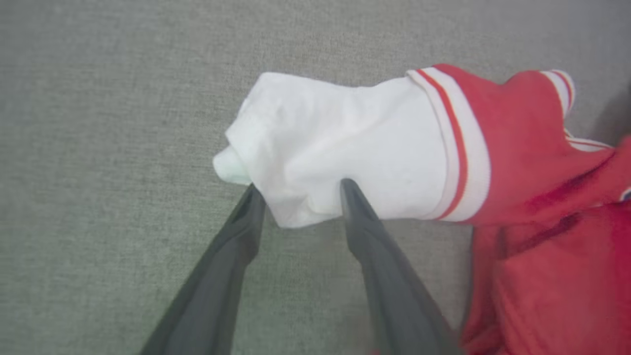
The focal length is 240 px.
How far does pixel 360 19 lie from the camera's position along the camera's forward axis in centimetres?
16.3

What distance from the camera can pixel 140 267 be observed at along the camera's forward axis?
0.108 meters

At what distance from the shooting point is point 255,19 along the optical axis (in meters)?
0.150

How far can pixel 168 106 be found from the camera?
0.127 meters

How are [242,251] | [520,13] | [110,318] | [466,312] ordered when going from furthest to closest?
[520,13] > [466,312] > [110,318] > [242,251]

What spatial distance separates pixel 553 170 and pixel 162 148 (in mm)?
191

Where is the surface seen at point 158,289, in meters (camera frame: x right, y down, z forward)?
(-0.070, 0.055, 0.108)

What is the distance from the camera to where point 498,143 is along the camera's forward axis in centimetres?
10.9

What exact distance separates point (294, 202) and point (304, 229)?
2.2 centimetres

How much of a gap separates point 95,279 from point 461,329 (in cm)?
18.0

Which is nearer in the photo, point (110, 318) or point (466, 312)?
point (110, 318)

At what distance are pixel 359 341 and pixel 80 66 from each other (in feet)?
0.676

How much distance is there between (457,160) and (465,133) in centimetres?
1.4

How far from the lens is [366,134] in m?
0.111

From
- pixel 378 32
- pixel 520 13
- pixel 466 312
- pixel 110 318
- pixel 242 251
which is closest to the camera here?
pixel 242 251

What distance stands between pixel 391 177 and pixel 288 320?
0.082 metres

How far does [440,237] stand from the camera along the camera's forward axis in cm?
13.2

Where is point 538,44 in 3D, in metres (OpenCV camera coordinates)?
(0.186, -0.104, 0.187)

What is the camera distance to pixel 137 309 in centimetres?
10.5

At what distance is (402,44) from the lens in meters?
0.162

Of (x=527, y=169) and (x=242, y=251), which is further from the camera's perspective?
(x=527, y=169)

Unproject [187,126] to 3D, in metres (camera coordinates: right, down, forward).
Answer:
(-0.066, -0.023, 0.125)

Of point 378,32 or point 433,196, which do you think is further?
point 378,32
